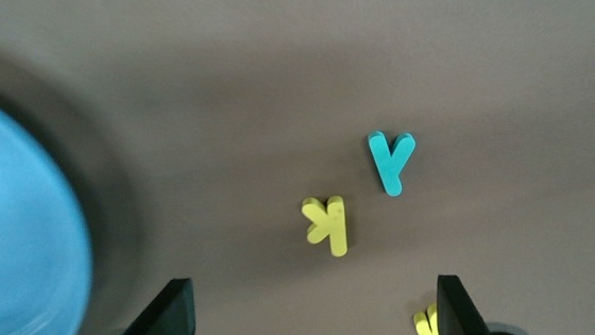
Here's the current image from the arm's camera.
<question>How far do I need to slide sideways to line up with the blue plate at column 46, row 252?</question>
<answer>5.8 in to the left.</answer>
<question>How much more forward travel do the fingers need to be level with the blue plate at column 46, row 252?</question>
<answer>2.1 in.</answer>
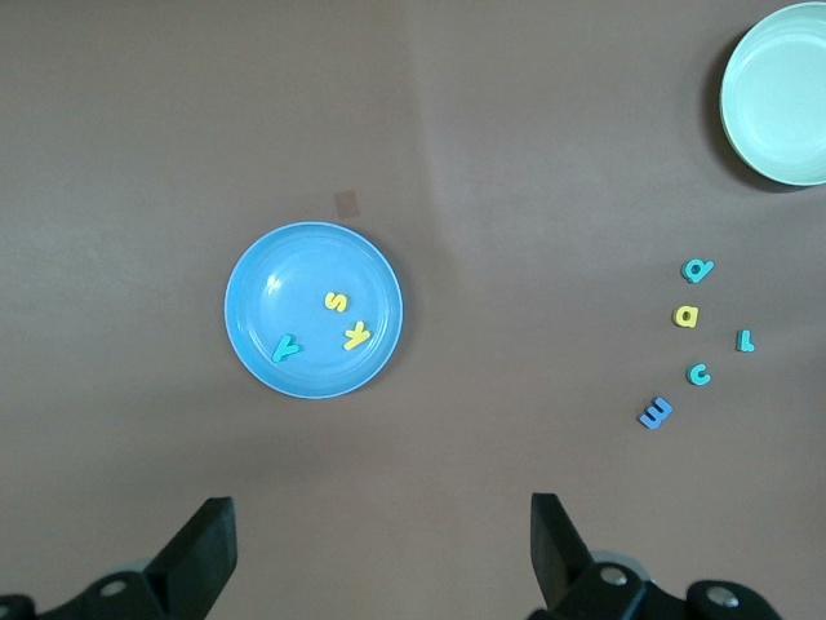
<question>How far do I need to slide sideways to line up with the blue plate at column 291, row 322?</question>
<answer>5.3 in to the left.</answer>
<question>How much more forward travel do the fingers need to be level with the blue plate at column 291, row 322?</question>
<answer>16.3 in.</answer>
